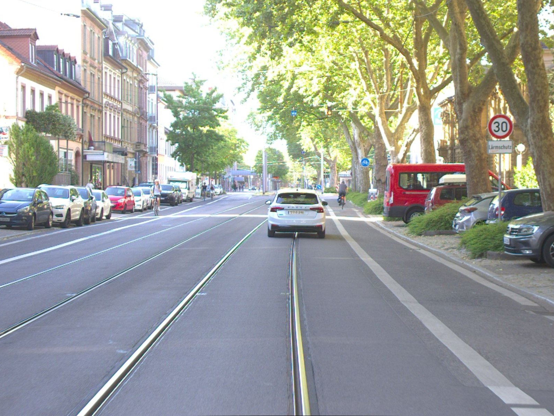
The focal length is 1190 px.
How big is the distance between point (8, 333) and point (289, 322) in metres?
3.07

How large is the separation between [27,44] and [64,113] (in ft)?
18.3

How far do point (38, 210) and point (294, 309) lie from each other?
27.9 m

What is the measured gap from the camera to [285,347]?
37.0 feet

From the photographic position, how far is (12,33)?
72.1 m

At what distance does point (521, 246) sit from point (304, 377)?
49.5ft

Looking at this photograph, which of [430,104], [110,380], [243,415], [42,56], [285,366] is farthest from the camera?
[42,56]

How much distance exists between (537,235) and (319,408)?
16278mm

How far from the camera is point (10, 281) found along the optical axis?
1922 centimetres

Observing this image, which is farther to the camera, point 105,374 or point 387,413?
point 105,374

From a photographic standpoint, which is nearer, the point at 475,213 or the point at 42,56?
the point at 475,213

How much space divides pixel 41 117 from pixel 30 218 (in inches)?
1160

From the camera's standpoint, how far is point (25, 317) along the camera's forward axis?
14.1 metres

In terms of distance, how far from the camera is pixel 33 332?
40.7ft

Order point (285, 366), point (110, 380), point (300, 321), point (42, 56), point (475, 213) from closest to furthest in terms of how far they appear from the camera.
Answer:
point (110, 380)
point (285, 366)
point (300, 321)
point (475, 213)
point (42, 56)

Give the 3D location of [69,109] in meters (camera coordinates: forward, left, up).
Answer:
(70.29, 12.31, 5.76)

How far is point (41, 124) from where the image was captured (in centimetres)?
6704

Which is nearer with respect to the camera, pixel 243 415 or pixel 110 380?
pixel 243 415

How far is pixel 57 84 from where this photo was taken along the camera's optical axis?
2992 inches

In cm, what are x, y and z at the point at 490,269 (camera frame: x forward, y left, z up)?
(2383, -430, -123)

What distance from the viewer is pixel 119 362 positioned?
10278mm

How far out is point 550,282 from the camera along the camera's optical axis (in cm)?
2091

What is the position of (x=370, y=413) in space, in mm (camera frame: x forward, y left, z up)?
(8215, -648, -1409)
